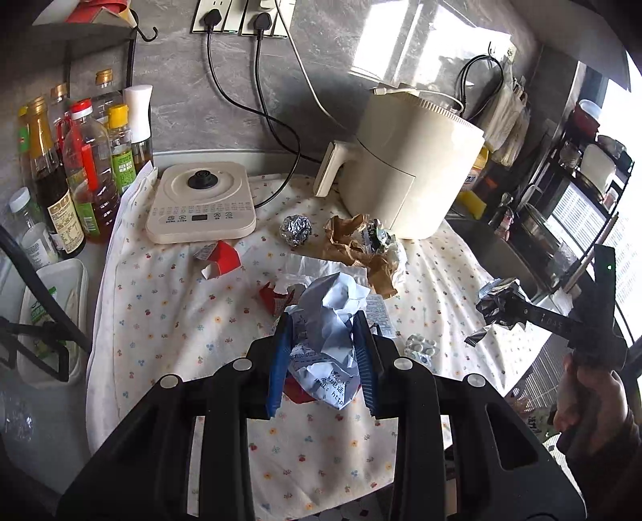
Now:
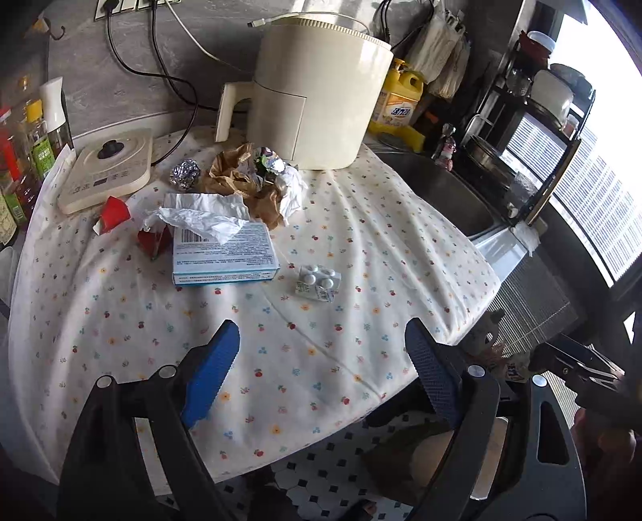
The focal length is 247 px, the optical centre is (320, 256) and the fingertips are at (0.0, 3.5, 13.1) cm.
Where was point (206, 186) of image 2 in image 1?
[324, 250]
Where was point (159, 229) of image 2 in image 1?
[290, 291]
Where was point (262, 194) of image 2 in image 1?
[374, 266]
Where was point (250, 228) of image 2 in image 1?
[371, 300]
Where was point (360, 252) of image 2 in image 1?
[446, 323]
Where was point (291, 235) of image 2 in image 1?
[395, 304]
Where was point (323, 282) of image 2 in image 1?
[427, 351]
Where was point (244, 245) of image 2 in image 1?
[370, 315]
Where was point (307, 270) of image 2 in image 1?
[417, 340]
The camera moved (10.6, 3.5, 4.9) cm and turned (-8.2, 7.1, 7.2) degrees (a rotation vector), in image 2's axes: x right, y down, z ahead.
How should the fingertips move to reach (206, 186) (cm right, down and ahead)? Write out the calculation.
Match in image 1: (324, 250)
Lens distortion: too large to triangulate
Estimated depth ~ 28.5 cm
Right of the camera ~ -14.6 cm
Down from the camera ~ -9.0 cm
Offset = (right, down, depth) - fingertips = (-14.6, -9.0, 28.5) - (0.0, 3.5, 13.1) = (-14.6, -12.5, 15.4) cm
Would the fingertips close on that exact spot? no
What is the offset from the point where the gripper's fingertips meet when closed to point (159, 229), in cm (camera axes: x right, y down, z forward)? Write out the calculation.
Match in image 1: (290, 291)
Lens distortion: too large to triangulate
Estimated depth ~ 22.9 cm
Right of the camera ~ -17.7 cm
Down from the camera ~ -3.1 cm
Offset = (right, down, depth) - fingertips = (-17.7, -3.1, 22.9) - (0.0, 3.5, 13.1) = (-17.7, -6.6, 9.8) cm
Would the fingertips close on that exact spot? no
